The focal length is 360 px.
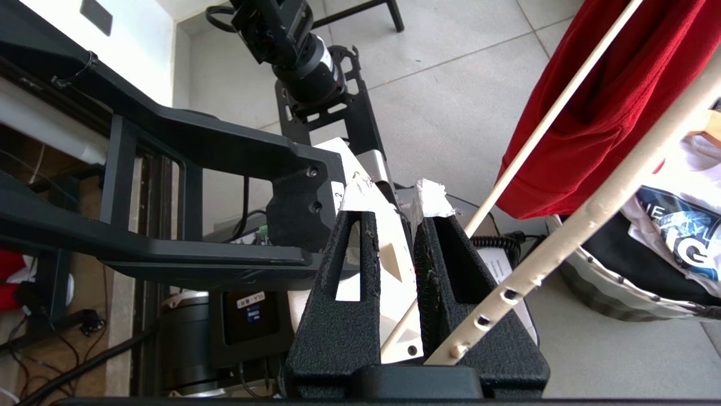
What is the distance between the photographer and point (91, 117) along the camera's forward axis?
107.9 cm

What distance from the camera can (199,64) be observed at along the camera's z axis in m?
1.500

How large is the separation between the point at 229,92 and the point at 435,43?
2.559ft

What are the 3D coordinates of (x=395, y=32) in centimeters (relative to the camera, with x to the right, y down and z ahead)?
(11.2, -58.2, 125.2)

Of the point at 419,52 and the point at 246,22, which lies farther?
the point at 419,52

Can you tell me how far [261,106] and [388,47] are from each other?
1.634 feet

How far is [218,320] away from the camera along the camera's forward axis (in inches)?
18.58

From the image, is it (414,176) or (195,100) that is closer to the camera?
(414,176)

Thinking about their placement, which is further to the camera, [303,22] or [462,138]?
[462,138]

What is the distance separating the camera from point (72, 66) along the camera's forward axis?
152mm

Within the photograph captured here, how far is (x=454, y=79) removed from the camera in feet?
3.633

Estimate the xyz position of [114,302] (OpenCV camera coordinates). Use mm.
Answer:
(-735, 294, 1071)

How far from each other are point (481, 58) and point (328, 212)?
105.8 centimetres

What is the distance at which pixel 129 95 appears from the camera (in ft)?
0.566

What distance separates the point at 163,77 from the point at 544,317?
1412 millimetres

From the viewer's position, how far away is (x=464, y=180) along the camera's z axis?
96.4 centimetres

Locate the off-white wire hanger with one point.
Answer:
[597,209]

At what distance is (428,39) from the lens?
47.34 inches
